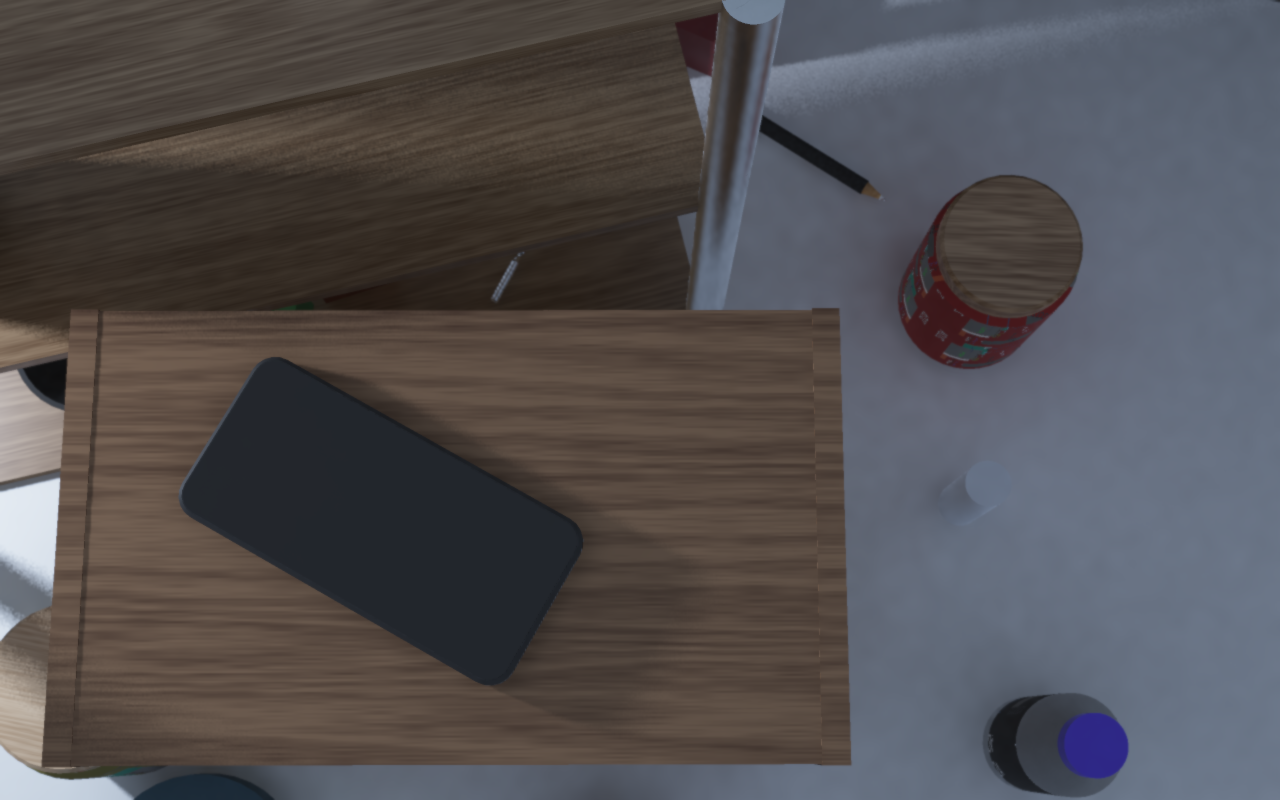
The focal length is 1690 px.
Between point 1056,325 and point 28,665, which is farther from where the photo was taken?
point 1056,325

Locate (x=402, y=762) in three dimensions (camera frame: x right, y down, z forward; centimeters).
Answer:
(-8.6, 13.2, 61.5)

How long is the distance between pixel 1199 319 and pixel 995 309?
192 mm

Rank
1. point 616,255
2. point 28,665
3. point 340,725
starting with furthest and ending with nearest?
1. point 616,255
2. point 28,665
3. point 340,725

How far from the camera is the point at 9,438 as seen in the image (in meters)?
0.95

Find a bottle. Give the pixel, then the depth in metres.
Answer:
[1055, 744], 0.805 metres

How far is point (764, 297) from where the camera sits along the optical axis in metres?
0.97

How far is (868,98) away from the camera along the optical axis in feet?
3.26

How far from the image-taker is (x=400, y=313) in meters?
0.65

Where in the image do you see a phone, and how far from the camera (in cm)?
(382,520), 62.4 cm

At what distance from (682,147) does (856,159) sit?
0.26 m

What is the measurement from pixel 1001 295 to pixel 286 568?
0.40m

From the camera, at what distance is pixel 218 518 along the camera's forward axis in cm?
62.4

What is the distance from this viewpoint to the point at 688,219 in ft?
3.22

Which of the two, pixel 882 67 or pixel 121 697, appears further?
pixel 882 67

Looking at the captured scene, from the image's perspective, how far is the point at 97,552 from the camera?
2.067 feet

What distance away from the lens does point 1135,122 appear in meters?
0.99

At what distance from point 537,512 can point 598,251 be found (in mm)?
366

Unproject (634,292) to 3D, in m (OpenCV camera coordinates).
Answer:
(-0.003, -0.061, 0.963)
